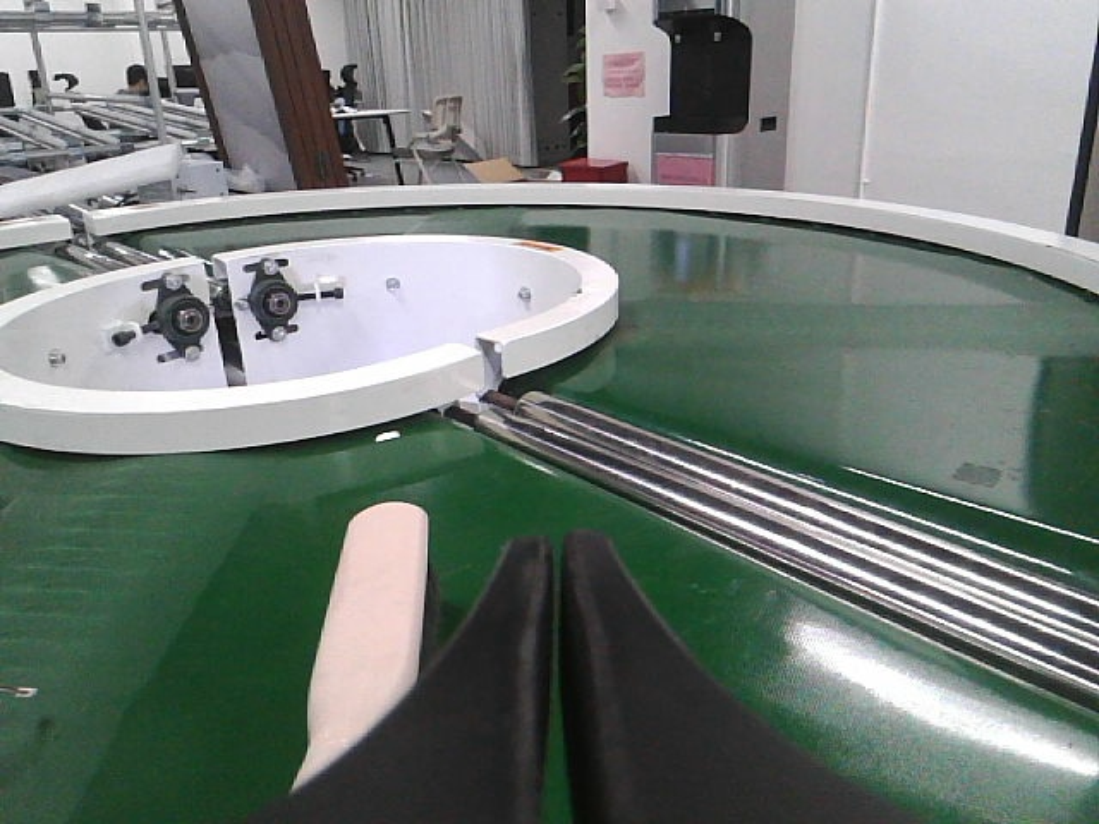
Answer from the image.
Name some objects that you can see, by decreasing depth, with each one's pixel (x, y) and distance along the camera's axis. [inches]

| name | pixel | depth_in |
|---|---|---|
| metal rod | [936, 605] | 16.1 |
| beige rounded block | [370, 644] | 11.8 |

